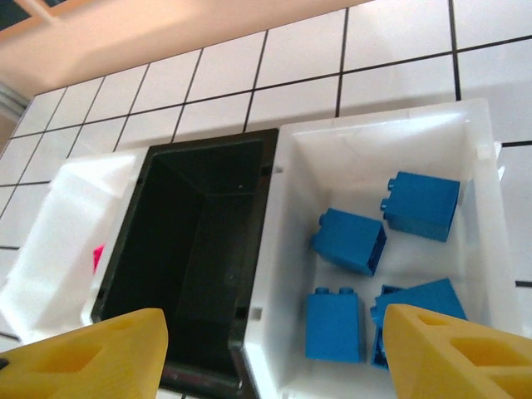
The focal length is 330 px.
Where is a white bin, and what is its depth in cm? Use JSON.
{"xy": [335, 162], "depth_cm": 23.2}
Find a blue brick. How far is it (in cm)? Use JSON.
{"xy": [335, 315], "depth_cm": 19.8}
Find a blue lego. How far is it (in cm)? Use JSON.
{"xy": [420, 207], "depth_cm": 20.7}
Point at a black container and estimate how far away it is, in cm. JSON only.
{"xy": [185, 253], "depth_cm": 29.8}
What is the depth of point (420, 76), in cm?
28.8
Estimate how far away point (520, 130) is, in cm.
23.4
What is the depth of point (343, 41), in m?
0.345
